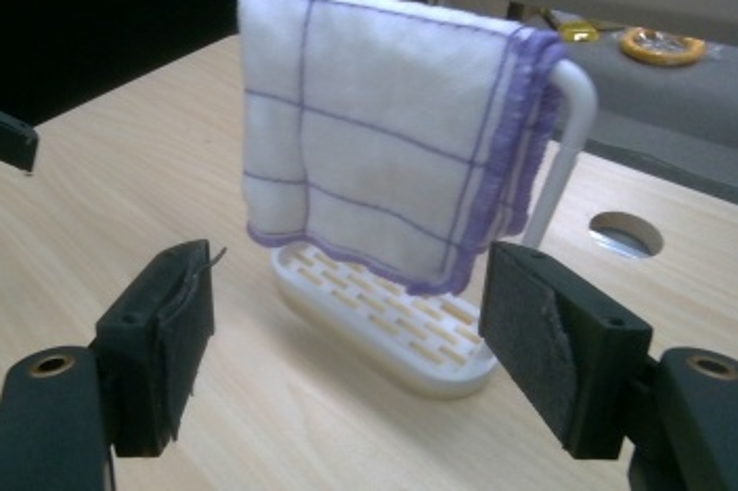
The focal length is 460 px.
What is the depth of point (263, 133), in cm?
22.5
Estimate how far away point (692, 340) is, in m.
0.282
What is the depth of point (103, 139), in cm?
49.0
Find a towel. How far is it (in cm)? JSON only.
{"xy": [403, 97], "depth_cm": 17.7}
